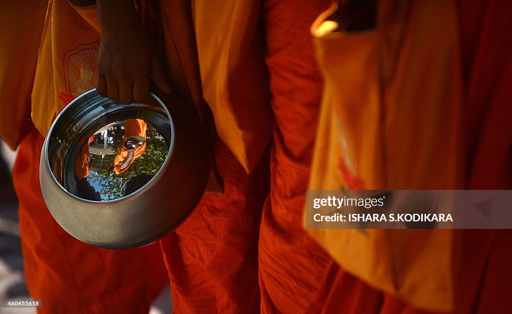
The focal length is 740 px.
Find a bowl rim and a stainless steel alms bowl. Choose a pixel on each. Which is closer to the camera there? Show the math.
Bowl rim: pixel (124, 197), depth ≈ 91.7 cm
Stainless steel alms bowl: pixel (124, 168), depth ≈ 102.3 cm
Depths: 91.7 < 102.3
Answer: bowl rim
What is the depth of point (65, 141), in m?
1.013
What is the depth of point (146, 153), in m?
1.026
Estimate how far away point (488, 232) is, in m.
0.832
